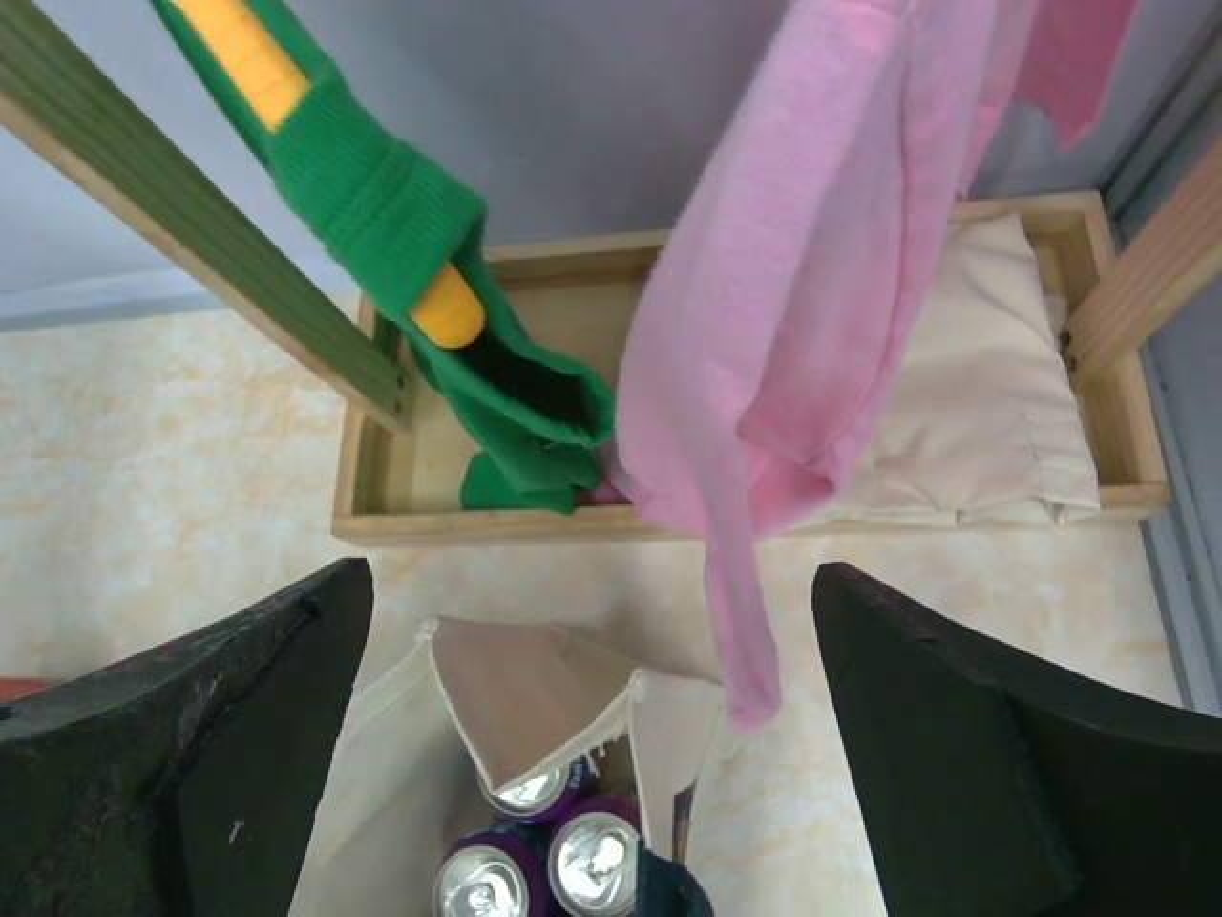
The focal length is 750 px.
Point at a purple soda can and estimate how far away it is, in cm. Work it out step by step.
Position in the image: (493, 874)
Edge pixels: (440, 870), (545, 870)
Size in pixels = 545 - 440 = 105 px
Real size ≈ 5.8 cm
Depth = focal length × real size / size in pixels = 750 × 5.8 / 105 = 41.4 cm
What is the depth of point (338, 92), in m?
0.15
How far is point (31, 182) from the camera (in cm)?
58.6
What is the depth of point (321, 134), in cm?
15.0
